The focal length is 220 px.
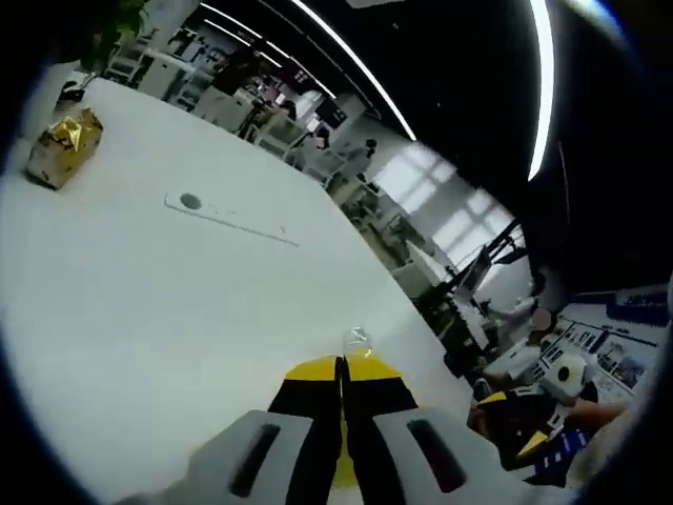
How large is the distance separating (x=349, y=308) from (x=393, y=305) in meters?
0.227

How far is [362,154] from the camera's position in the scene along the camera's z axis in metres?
3.331

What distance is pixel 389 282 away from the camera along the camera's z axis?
0.755 m

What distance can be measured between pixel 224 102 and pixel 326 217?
7.628ft

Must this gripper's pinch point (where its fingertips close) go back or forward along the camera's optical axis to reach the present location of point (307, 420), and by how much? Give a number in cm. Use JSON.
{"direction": "back", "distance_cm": 7.0}

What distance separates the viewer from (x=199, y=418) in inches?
4.68

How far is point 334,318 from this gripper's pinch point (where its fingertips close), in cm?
26.4

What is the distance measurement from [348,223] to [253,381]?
82.4 cm

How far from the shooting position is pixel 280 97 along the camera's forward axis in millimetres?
2614

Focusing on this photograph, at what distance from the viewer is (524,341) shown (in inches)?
47.16

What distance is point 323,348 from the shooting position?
0.993 feet

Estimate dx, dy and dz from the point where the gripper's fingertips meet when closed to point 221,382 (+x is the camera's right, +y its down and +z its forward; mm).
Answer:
(-112, 72, 39)

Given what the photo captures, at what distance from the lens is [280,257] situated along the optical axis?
0.399m

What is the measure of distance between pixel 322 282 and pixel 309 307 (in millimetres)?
94

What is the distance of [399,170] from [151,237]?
5454mm

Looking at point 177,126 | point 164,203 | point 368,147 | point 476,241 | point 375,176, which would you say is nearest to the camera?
point 164,203

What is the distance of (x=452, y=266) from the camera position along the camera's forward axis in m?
4.167

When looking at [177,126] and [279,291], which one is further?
[177,126]

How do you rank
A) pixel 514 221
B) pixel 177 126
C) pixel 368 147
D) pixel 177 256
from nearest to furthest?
pixel 177 256
pixel 177 126
pixel 514 221
pixel 368 147

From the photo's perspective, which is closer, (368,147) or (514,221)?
(514,221)

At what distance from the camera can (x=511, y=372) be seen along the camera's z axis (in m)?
1.062

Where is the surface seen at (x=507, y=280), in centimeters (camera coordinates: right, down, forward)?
(326.3, 54.0, 349.3)

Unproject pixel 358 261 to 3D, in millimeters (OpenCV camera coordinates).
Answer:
(50, 26, 686)

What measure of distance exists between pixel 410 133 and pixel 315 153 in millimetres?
3291

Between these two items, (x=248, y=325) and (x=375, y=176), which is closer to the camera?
(x=248, y=325)

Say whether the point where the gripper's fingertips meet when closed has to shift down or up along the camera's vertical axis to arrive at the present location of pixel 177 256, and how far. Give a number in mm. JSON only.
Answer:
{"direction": "up", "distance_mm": 46}

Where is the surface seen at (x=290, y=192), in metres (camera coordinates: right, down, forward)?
(-0.169, -0.202, 0.708)
